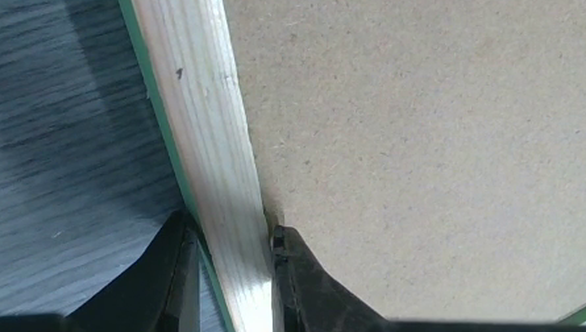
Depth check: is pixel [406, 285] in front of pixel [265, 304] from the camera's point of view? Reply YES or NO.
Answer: NO
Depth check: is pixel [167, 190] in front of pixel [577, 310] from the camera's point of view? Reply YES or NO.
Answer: YES
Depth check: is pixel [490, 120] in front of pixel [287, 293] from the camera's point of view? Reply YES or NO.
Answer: NO
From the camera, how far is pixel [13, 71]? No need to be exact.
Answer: 10 cm
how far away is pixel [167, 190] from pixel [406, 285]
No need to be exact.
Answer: 10 cm
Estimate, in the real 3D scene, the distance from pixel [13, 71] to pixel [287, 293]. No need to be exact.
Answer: 7 cm
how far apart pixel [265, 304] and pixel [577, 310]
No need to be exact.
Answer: 20 cm
